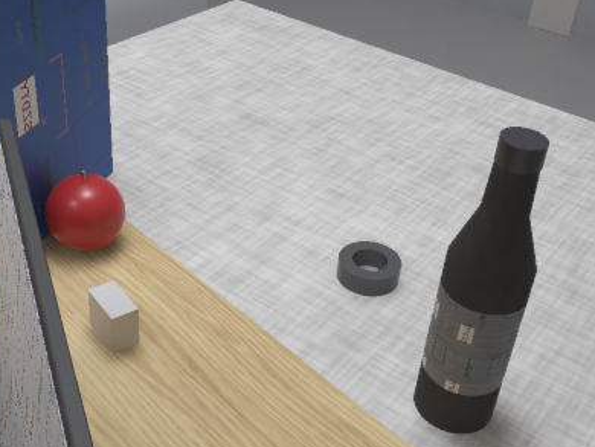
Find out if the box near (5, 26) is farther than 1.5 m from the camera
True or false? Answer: False.
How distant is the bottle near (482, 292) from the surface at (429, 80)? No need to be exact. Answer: Approximately 0.64 m.
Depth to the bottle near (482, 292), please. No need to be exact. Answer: Approximately 0.54 m.
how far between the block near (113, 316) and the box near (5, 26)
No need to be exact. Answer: Approximately 0.23 m.
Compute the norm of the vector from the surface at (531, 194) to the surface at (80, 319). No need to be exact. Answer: Approximately 0.37 m.
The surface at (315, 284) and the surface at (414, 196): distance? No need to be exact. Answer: Approximately 0.19 m.
